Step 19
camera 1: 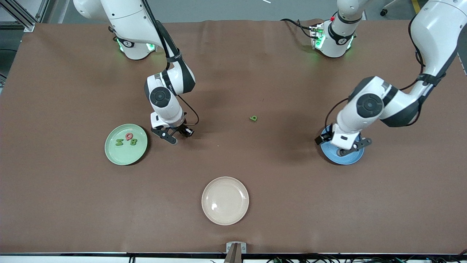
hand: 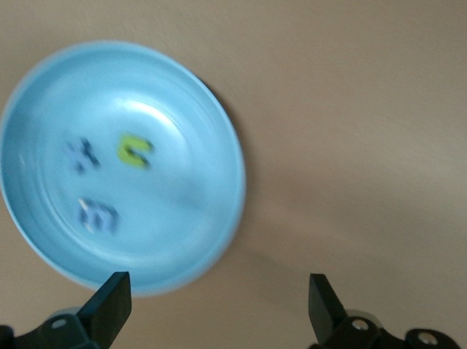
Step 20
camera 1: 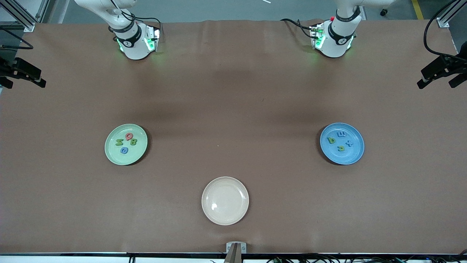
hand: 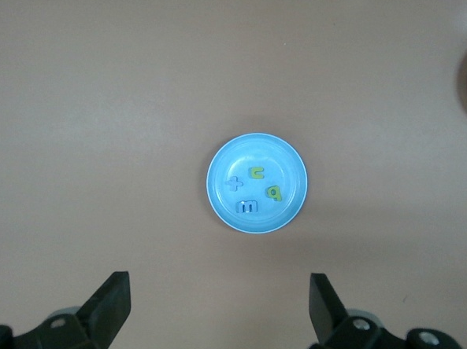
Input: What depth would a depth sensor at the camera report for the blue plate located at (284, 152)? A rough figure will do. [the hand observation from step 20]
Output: Somewhere near 61cm.
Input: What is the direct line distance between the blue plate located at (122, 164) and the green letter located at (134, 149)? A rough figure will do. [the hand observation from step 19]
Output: 2cm or so.
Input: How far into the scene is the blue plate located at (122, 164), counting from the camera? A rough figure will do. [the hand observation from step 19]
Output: It's 26cm away.
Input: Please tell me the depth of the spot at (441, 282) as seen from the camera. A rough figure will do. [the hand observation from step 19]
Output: Looks like 26cm.
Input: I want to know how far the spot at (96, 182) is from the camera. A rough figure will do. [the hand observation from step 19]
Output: Maybe 26cm.
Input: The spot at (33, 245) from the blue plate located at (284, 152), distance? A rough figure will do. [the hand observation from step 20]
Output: Best guess: 54cm.
